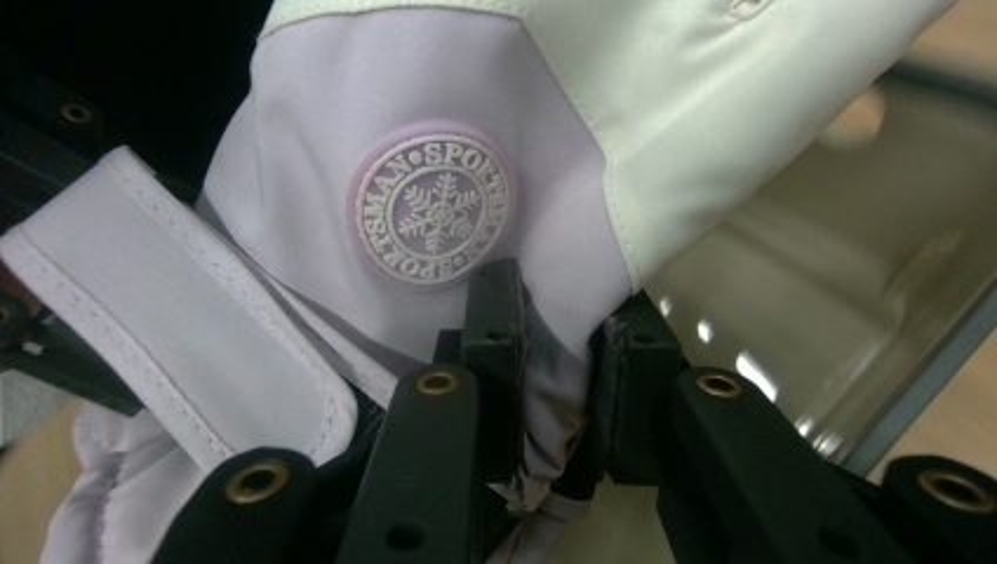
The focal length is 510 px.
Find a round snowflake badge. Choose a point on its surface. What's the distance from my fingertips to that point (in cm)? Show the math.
Where the fingertips would meet: at (538, 311), depth ≈ 11.2 cm
Round snowflake badge: at (438, 215), depth ≈ 8.6 cm
Forward = object depth − fingertip depth = 8.6 − 11.2 = -2.6 cm
Right of the fingertips ≈ -1.9 cm
Down from the fingertips ≈ -1.8 cm
Total distance = √(forward² + right² + down²) = √((-2.6)² + (-1.9)² + (-1.8)²) = 3.7 cm
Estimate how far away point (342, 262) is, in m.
0.087
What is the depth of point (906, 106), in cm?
16.2
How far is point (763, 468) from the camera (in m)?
0.056
